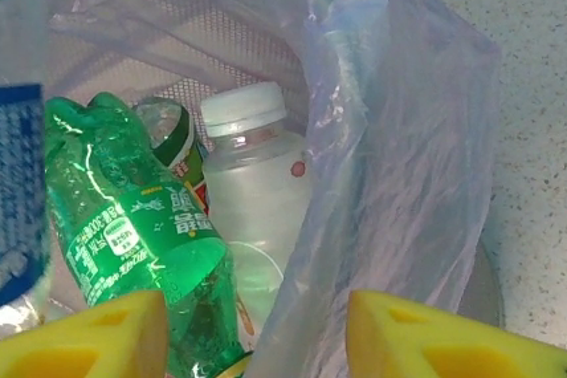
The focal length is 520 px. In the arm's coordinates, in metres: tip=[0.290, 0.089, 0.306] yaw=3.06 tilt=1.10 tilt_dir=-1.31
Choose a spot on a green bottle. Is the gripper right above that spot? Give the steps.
Green bottle: pixel (134, 224)
Going straight down, the gripper lands at: (288, 325)
Offset right in the image ~ -0.095 m
Offset up in the image ~ 0.052 m
Image right, in the arm's axes = (cos(yaw), sin(yaw)) = (cos(3.06), sin(3.06)) = (-0.997, 0.082)
Image up, in the arm's axes = (-sin(yaw), cos(yaw)) = (-0.082, -0.997)
Move = offset right * image right + offset up * image up = -0.095 * (-0.997, 0.082) + 0.052 * (-0.082, -0.997) = (0.090, -0.060) m
Goal = tip + move = (0.290, 0.089) + (0.090, -0.060) = (0.380, 0.029) m
Distance to move = sqrt(0.090**2 + (-0.060)**2) = 0.108 m
Lined up (within 0.02 m)? 0.108 >= 0.02, so no
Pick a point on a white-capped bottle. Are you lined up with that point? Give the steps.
White-capped bottle: pixel (253, 173)
Going straight down, the gripper lands at: (288, 325)
Offset right in the image ~ -0.065 m
Offset up in the image ~ 0.083 m
Image right, in the arm's axes = (cos(yaw), sin(yaw)) = (cos(3.06), sin(3.06)) = (-0.997, 0.082)
Image up, in the arm's axes = (-sin(yaw), cos(yaw)) = (-0.082, -0.997)
Move = offset right * image right + offset up * image up = -0.065 * (-0.997, 0.082) + 0.083 * (-0.082, -0.997) = (0.058, -0.088) m
Goal = tip + move = (0.290, 0.089) + (0.058, -0.088) = (0.348, 0.001) m
Distance to move = sqrt(0.058**2 + (-0.088)**2) = 0.105 m
Lined up (within 0.02 m)? 0.105 >= 0.02, so no
